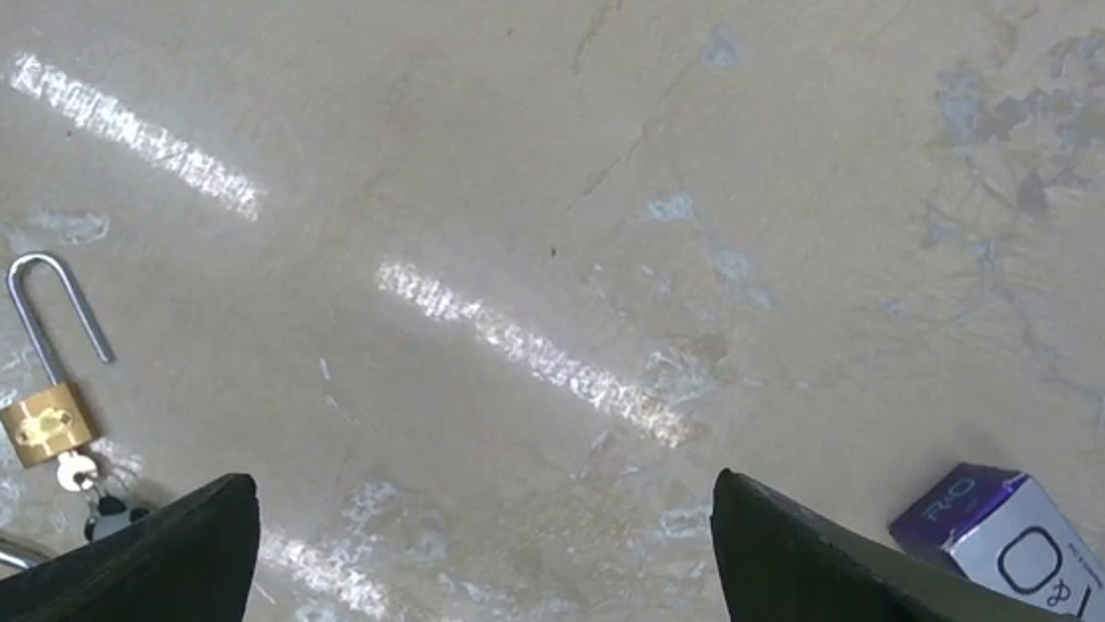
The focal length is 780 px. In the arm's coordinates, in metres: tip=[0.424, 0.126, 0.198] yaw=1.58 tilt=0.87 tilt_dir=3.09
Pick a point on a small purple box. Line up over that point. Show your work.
Small purple box: at (987, 521)
Where the gripper would land: (456, 434)
Gap right in the image ~ 0.210 m
Gap up in the image ~ -0.033 m
Image right, in the arm's axes = (cos(yaw), sin(yaw)) = (cos(1.58), sin(1.58)) = (-0.009, 1.000)
Image up, in the arm's axes = (-sin(yaw), cos(yaw)) = (-1.000, -0.009)
Move = gap right * image right + gap up * image up = 0.210 * (-0.009, 1.000) + (-0.033) * (-1.000, -0.009) = (0.031, 0.210) m
Target = tip + move = (0.424, 0.126) + (0.031, 0.210) = (0.455, 0.336) m
Distance to move = sqrt(0.031**2 + 0.210**2) = 0.212 m
Lined up already (within 0.02 m)? 0.212 >= 0.02, so no
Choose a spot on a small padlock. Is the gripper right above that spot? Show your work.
Small padlock: at (46, 424)
Where the gripper would land: (456, 434)
Gap right in the image ~ -0.165 m
Gap up in the image ~ 0.006 m
Image right, in the arm's axes = (cos(yaw), sin(yaw)) = (cos(1.58), sin(1.58)) = (-0.009, 1.000)
Image up, in the arm's axes = (-sin(yaw), cos(yaw)) = (-1.000, -0.009)
Move = gap right * image right + gap up * image up = -0.165 * (-0.009, 1.000) + 0.006 * (-1.000, -0.009) = (-0.005, -0.165) m
Target = tip + move = (0.424, 0.126) + (-0.005, -0.165) = (0.419, -0.039) m
Distance to move = sqrt((-0.005)**2 + (-0.165)**2) = 0.165 m
Lined up (within 0.02 m)? 0.165 >= 0.02, so no
